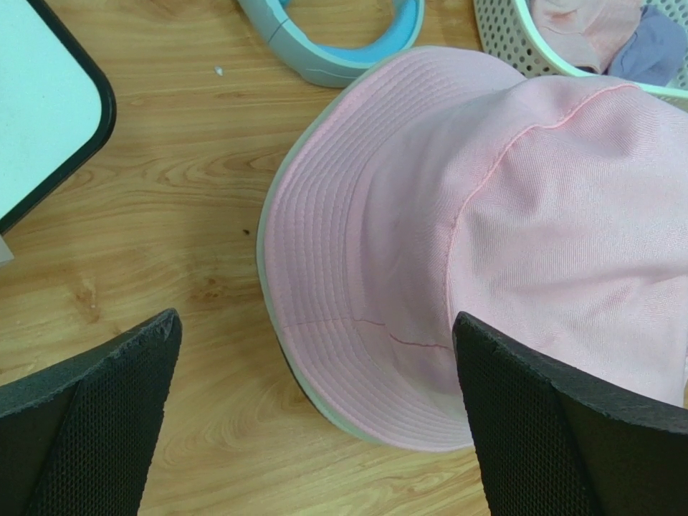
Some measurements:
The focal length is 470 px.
(1) need distance the surface at (593, 415) to the surface at (13, 387)
Solution: Approximately 102 mm.
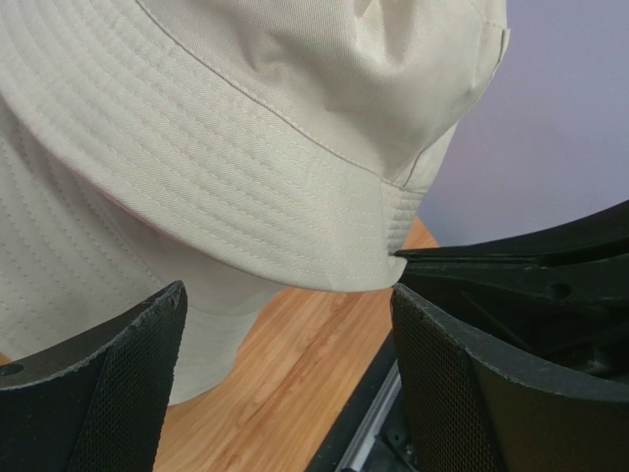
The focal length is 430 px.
(2) need distance the surface at (538, 382) to the surface at (111, 93)
Solution: Approximately 134 mm.
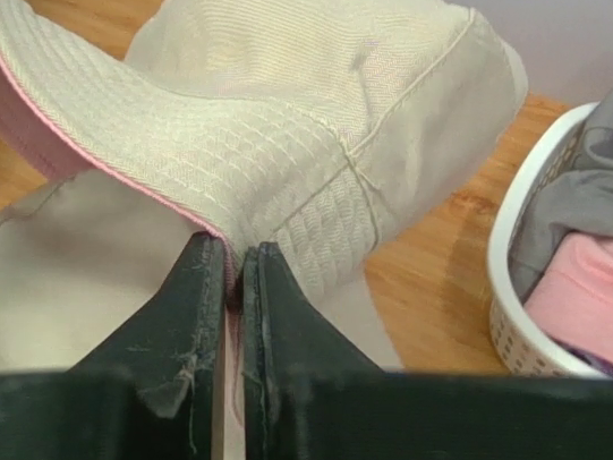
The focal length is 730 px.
(3) need distance the surface at (592, 60) to the surface at (375, 112)
Solution: Approximately 515 mm.
